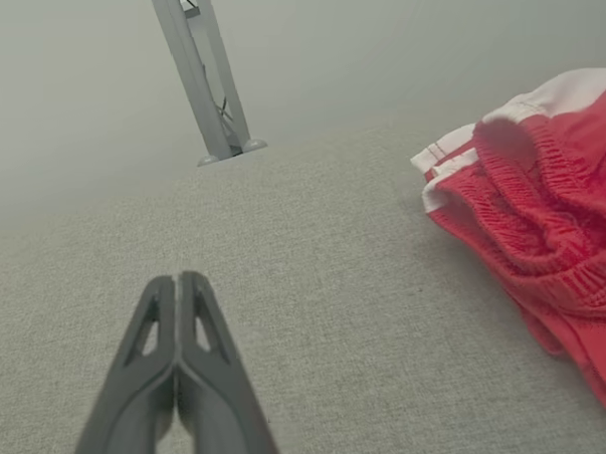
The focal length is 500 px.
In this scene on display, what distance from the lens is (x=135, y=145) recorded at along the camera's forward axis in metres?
0.748

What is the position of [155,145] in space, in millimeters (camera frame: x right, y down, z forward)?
(-230, -132, 755)

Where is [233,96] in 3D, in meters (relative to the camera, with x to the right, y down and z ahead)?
(-0.104, -0.196, 0.744)

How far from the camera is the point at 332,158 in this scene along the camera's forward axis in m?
0.436

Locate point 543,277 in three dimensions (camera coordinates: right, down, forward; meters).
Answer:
(0.095, 0.021, 0.231)

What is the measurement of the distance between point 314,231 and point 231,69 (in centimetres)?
45.4

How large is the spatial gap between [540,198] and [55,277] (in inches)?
12.74

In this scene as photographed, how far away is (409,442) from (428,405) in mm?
20

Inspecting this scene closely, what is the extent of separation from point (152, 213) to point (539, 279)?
295 mm

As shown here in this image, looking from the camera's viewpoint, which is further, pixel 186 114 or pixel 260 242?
pixel 186 114

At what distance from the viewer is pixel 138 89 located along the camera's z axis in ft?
2.316

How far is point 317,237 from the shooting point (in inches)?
13.46

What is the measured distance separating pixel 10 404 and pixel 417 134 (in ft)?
1.185

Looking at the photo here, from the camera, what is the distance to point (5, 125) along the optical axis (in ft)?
2.245

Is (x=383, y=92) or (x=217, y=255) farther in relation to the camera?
(x=383, y=92)

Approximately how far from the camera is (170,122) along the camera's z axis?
74.2cm

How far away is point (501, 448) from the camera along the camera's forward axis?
21.8cm

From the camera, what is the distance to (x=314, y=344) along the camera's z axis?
0.271m

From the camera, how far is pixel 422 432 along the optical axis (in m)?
0.227

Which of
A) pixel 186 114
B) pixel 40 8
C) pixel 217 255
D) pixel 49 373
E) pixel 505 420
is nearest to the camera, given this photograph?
pixel 505 420

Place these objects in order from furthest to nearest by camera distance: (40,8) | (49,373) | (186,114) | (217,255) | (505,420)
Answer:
(186,114), (40,8), (217,255), (49,373), (505,420)

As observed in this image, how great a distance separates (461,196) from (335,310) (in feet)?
0.282

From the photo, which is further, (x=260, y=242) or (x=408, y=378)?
(x=260, y=242)
